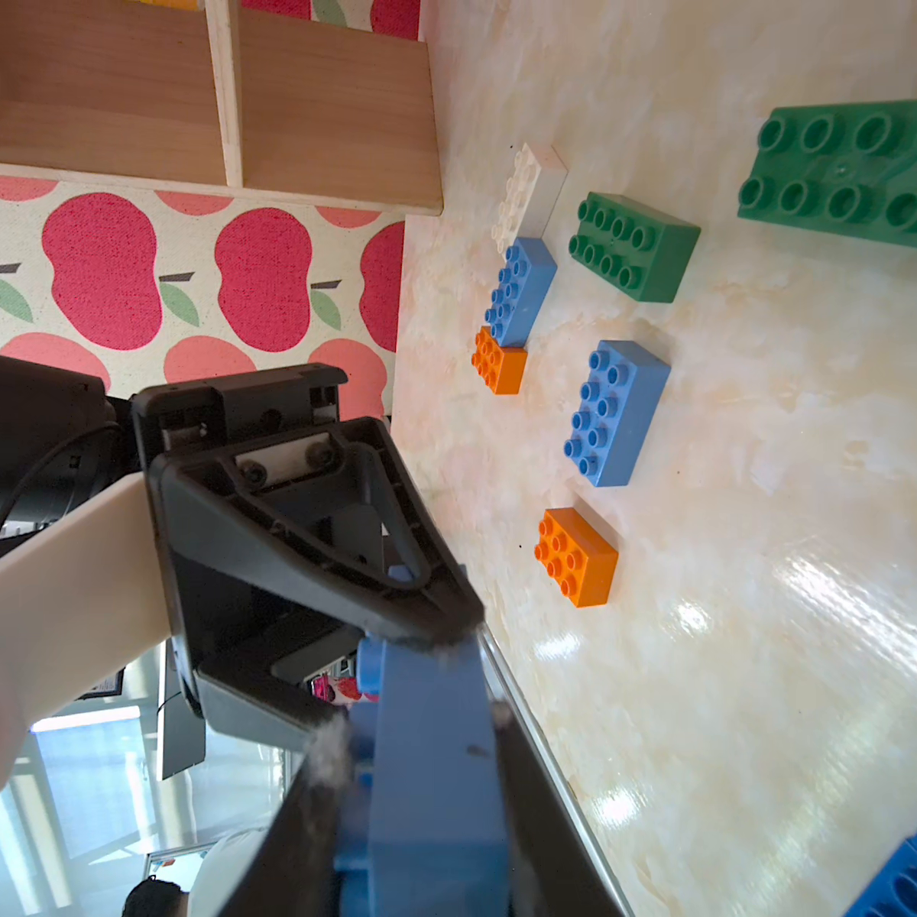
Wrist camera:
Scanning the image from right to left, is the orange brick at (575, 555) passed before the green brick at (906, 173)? no
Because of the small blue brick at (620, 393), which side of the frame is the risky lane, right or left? right
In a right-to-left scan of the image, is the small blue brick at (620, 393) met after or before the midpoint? before
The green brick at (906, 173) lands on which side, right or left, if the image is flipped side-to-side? left
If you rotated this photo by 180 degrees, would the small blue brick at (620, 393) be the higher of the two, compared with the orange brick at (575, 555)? no
